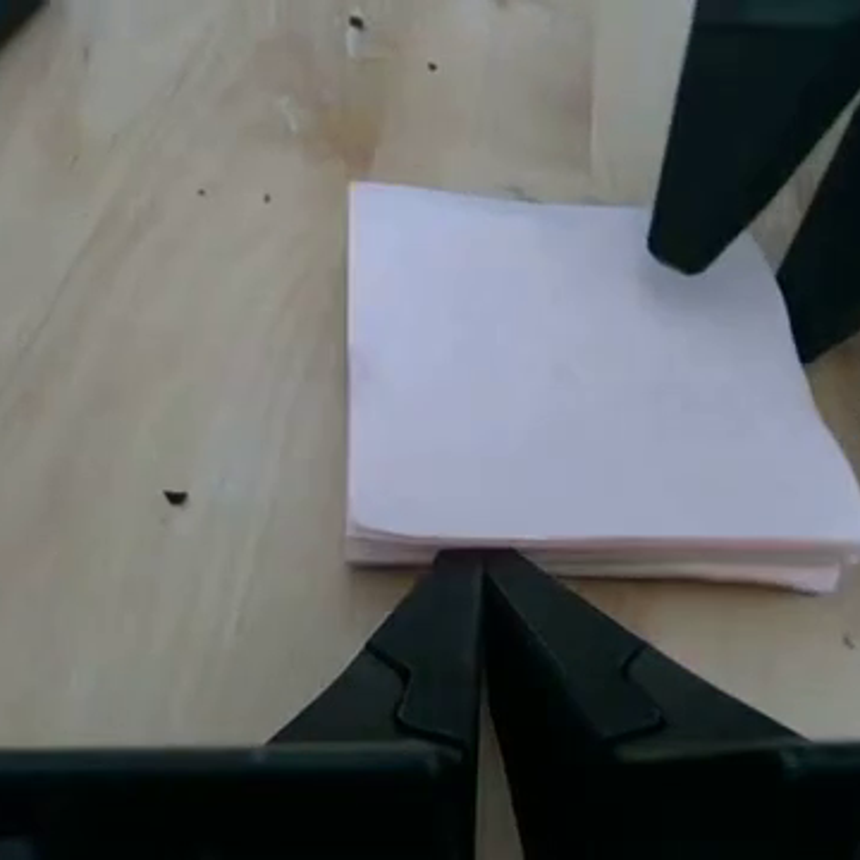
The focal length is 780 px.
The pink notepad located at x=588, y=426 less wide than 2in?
No.
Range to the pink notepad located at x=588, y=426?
Around 120mm.
